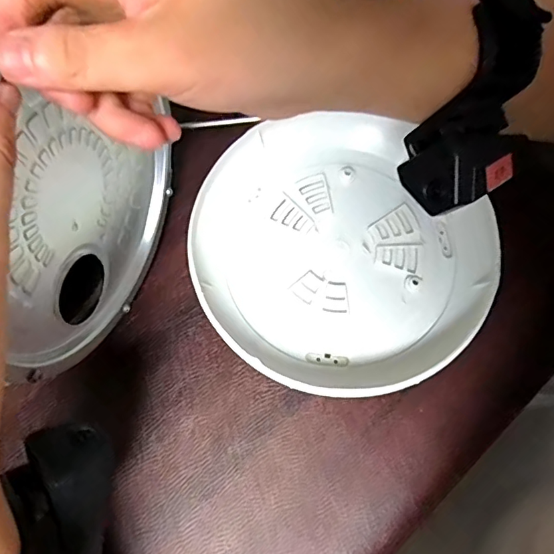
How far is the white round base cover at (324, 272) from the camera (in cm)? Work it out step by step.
Edge pixels: (186, 253), (501, 253)
Physical size ≈ 21.8 cm
Size in the image = 501 − 186 = 315 px
Focal length ≈ 500 px
Distance = focal length × physical size / size in the image = 500 × 21.8 / 315 = 34.6 cm
